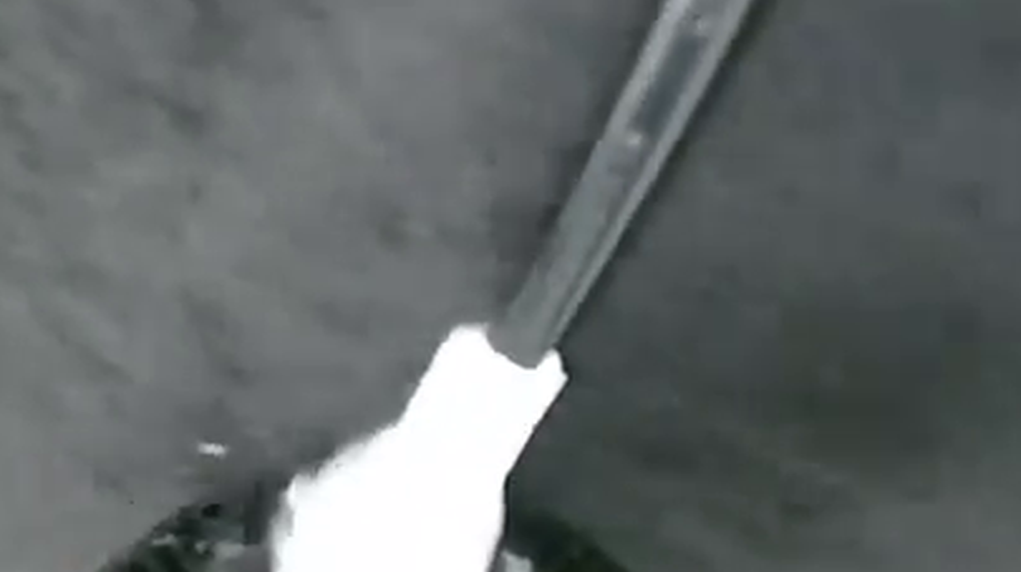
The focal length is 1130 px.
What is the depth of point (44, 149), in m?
0.10
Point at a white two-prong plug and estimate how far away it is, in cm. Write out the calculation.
Pixel: (412, 497)
Endpoints: (324, 463), (503, 531)
Apparent span = √((503 − 324)² + (531 − 463)²) = 191 px
True span ≈ 1.9 cm
Distance from the camera = focal length × true span ÷ apparent span = 1130 × 1.9 ÷ 191 = 11.2 cm
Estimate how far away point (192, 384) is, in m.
0.11
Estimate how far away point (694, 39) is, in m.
0.07
